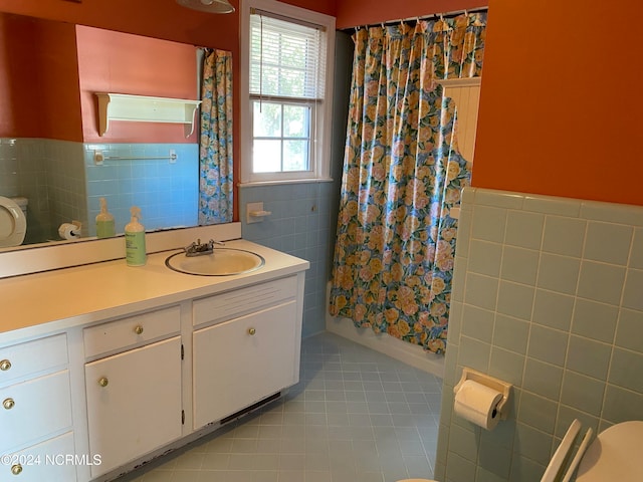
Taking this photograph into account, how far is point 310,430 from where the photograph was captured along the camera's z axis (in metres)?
2.43

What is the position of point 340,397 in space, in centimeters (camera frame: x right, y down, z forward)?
(11, 89, 273)

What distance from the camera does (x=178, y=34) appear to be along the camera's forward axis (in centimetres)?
238

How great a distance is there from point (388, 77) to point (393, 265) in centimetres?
117

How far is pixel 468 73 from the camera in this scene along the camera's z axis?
254 centimetres

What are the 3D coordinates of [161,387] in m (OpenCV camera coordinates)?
(-0.67, 0.61, 2.00)

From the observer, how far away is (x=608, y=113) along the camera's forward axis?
1319 mm

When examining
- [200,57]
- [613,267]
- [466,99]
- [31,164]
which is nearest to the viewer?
[613,267]

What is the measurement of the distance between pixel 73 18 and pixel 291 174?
4.88ft

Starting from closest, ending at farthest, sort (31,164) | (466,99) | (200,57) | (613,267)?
(613,267), (466,99), (31,164), (200,57)

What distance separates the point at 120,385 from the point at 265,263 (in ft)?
2.81

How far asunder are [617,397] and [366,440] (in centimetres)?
130

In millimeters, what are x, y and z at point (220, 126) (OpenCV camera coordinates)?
(-553, -630, 2615)

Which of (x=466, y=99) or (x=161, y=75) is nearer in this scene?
(x=466, y=99)

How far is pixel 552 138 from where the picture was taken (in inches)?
56.2

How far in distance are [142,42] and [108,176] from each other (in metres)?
0.65

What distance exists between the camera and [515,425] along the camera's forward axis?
1580mm

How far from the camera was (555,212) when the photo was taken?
4.67 feet

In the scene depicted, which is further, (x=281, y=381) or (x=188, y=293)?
(x=281, y=381)

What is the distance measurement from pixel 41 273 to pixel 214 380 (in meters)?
0.88

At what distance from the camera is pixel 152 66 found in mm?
2311

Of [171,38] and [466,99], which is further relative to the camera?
[171,38]

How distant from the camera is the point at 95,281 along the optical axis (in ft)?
6.56
